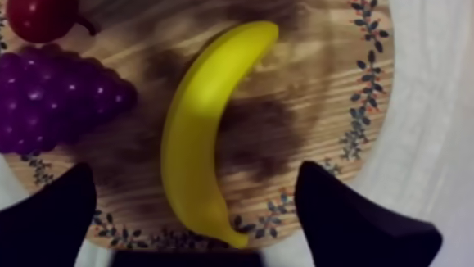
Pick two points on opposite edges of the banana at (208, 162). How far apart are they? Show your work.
True size ~ 12.4 cm
Opposite edges: (198, 233), (228, 32)
Apparent size = sqrt((228 - 198)**2 + (233 - 32)**2) = 203 px
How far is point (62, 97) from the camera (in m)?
0.168
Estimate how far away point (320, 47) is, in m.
0.200
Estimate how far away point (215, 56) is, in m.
0.172
